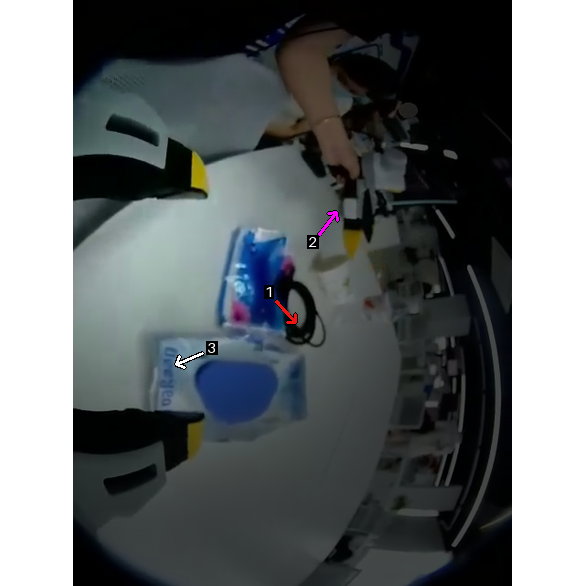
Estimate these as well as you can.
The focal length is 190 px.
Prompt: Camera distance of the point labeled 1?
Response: 31 cm.

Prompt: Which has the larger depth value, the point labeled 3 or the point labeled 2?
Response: The point labeled 2.

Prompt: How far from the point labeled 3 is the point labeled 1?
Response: 20 cm.

